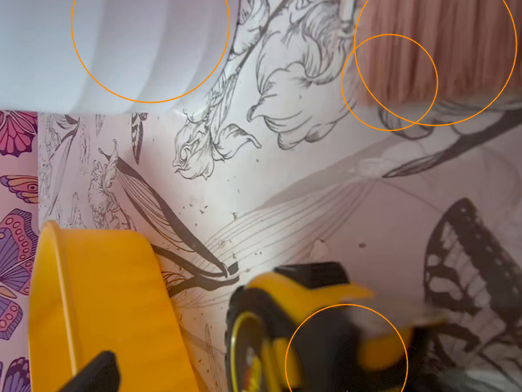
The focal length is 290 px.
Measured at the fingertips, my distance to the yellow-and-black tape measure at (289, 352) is 29 millimetres.
